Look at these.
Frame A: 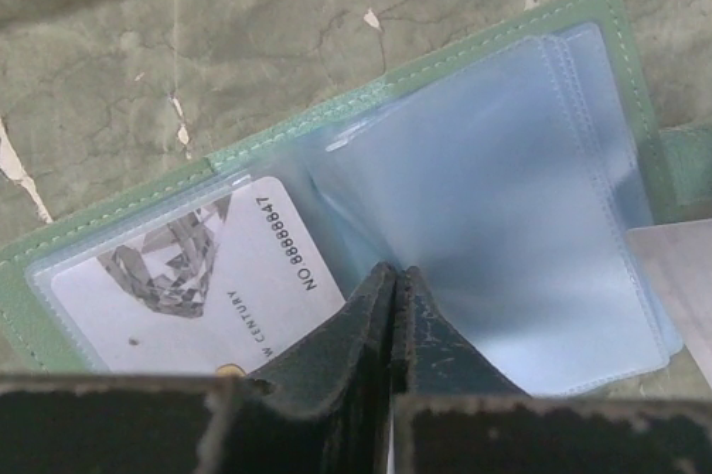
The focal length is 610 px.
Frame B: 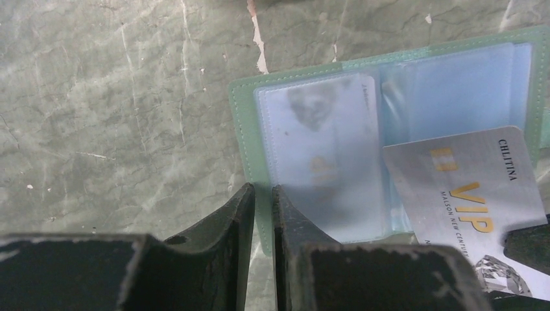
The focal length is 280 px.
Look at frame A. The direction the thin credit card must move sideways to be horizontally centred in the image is right.
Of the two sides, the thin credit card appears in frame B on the right.
